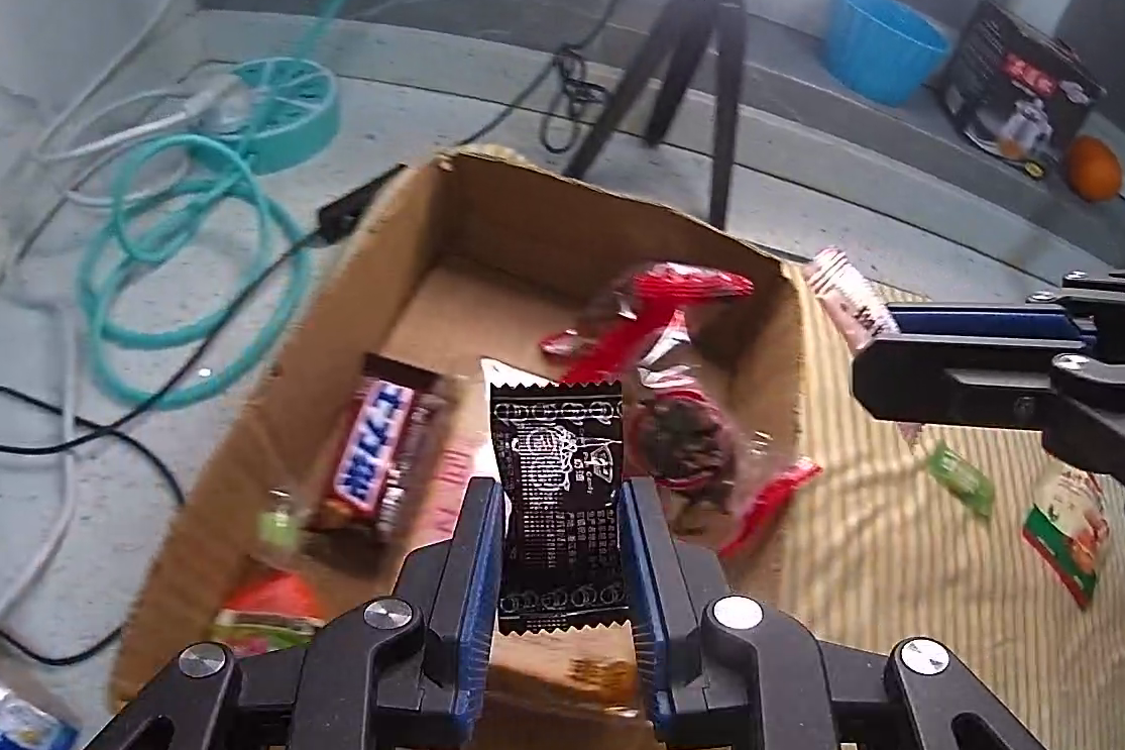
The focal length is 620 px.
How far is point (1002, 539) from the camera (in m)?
0.261
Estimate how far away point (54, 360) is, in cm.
25.8
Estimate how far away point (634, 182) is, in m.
0.431
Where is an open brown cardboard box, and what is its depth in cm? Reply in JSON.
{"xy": [473, 230], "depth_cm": 29.0}
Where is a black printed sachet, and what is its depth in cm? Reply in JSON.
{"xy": [561, 488], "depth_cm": 12.0}
